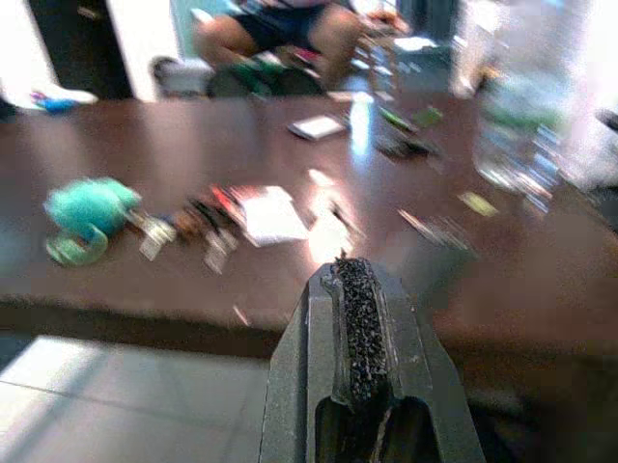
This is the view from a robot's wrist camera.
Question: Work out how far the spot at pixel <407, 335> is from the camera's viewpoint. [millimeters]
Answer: approximately 76 mm

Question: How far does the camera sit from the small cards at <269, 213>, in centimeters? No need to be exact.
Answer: approximately 43 cm

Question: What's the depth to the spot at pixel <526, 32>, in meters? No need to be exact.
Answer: approximately 0.36 m

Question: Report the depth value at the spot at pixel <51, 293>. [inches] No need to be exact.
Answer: approximately 14 in

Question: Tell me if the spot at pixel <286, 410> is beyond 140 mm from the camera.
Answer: nope

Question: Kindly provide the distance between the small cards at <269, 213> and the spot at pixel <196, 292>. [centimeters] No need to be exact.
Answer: approximately 14 cm

